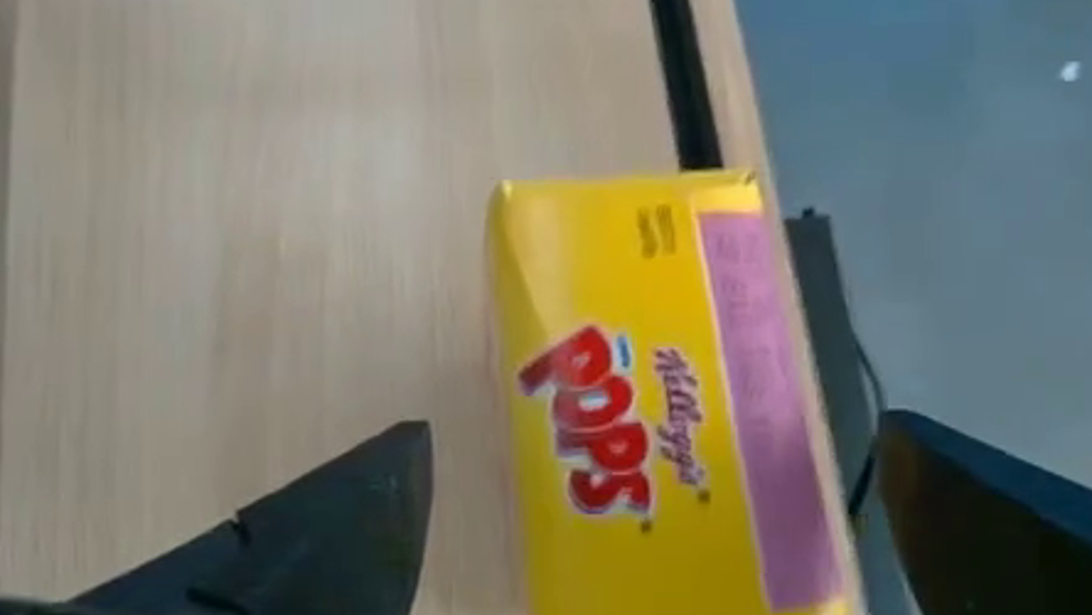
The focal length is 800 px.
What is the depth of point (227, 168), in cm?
23.4
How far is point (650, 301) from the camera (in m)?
0.11
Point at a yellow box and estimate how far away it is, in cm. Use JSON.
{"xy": [680, 542], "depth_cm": 10.3}
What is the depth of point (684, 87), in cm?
28.7
